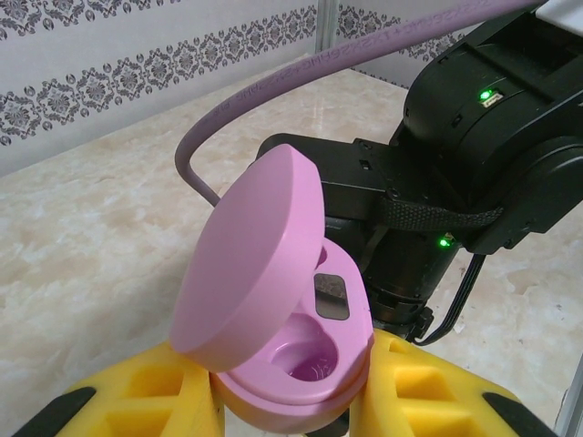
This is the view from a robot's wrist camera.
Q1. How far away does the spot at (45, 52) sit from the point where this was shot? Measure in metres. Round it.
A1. 0.51 metres.

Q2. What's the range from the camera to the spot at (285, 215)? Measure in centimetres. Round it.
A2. 6 centimetres.

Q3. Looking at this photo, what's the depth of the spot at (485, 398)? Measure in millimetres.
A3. 60 millimetres.

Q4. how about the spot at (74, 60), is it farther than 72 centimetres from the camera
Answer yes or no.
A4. No.

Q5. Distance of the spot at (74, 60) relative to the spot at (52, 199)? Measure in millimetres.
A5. 219 millimetres.

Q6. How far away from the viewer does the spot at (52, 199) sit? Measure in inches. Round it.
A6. 19 inches.

